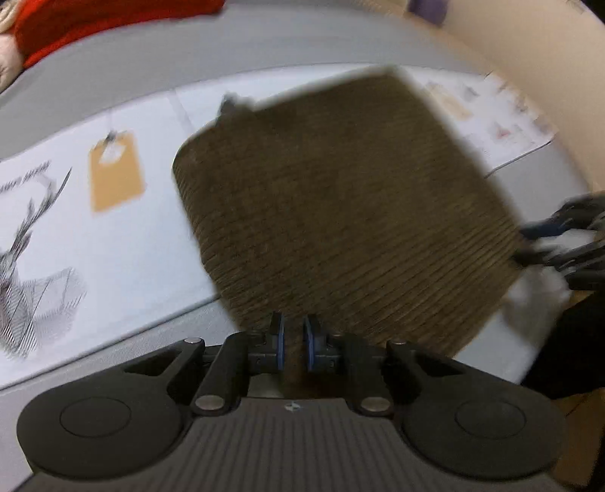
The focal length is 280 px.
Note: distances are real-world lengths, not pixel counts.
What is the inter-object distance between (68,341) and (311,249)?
0.682 ft

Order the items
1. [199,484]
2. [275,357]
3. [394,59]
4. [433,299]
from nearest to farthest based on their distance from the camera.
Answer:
[199,484] < [275,357] < [433,299] < [394,59]

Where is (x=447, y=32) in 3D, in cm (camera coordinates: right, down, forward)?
(81.8, -120.3, 102.4)

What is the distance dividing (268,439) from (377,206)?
0.574 ft

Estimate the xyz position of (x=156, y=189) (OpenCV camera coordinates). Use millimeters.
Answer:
(-141, -63, 254)

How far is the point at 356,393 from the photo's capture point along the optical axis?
2.55 inches

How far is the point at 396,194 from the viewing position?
0.673 ft

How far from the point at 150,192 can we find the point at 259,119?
0.13 meters

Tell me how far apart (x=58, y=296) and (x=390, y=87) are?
0.39 m

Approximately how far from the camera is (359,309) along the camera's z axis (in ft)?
0.54

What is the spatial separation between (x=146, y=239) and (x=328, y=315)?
16.8cm

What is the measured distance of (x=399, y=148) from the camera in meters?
0.23

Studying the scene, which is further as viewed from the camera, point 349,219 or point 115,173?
point 115,173

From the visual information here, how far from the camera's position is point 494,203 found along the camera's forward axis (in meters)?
0.22

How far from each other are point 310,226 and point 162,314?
0.13 metres

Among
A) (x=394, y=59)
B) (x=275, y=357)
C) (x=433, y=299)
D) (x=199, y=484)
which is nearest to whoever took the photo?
(x=199, y=484)

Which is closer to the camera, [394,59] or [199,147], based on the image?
[199,147]

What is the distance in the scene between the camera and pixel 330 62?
0.46 metres

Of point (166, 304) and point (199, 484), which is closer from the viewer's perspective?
point (199, 484)

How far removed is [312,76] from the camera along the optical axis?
0.42 metres

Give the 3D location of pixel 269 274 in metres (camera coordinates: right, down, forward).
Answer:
(-0.016, 0.012, 0.166)

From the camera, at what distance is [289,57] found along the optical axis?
17.86 inches

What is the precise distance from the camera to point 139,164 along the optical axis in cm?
27.0
